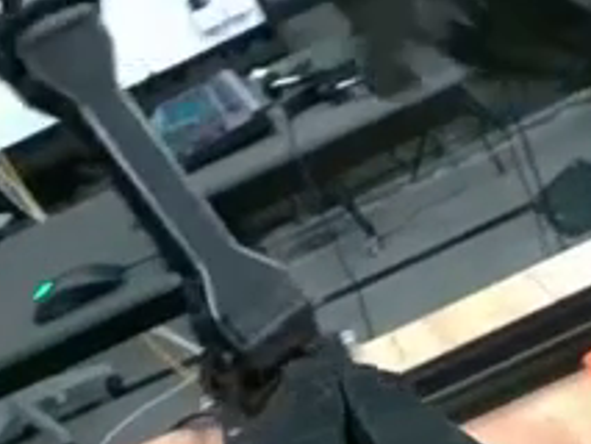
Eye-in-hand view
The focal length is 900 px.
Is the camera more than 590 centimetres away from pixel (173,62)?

No.

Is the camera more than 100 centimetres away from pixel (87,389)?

Yes.

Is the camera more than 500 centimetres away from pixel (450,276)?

No.

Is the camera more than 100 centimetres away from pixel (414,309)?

Yes.

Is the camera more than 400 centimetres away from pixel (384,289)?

No.

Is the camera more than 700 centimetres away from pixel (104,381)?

No.

